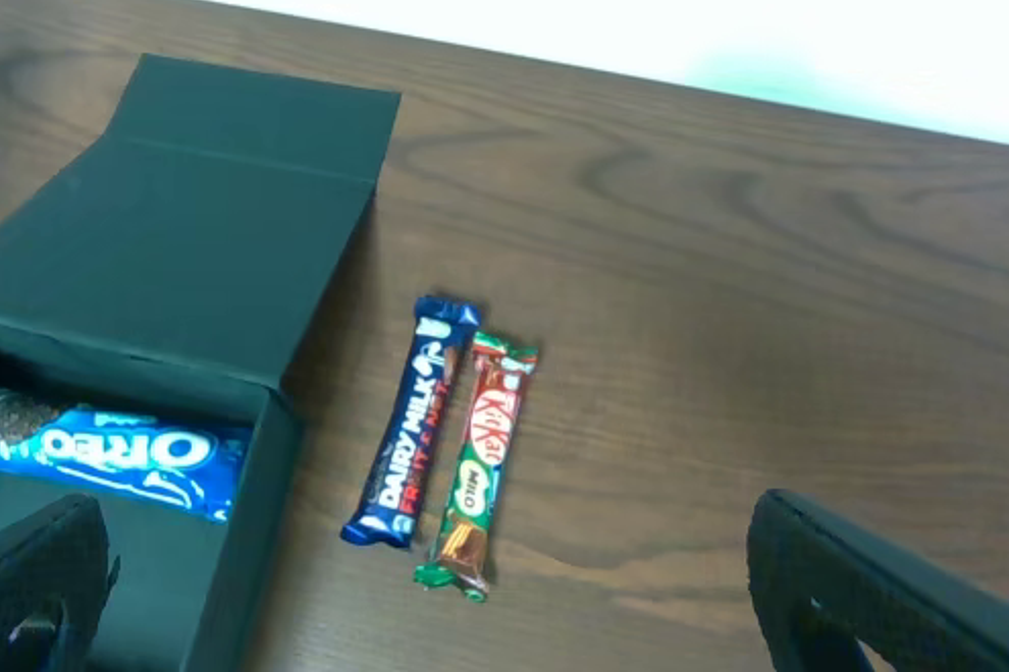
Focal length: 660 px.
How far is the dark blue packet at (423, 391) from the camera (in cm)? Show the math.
Physical span ≈ 14.2 cm
Edge pixels: (374, 542), (453, 302)
Span in pixels = √((453 - 374)² + (542 - 302)²) = 253 px
Distance from the camera = focal length × physical span / span in pixels = 660 × 14.2 / 253 = 37.0 cm
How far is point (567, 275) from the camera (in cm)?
42.1
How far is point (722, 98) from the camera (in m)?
0.471
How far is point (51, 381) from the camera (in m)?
0.389
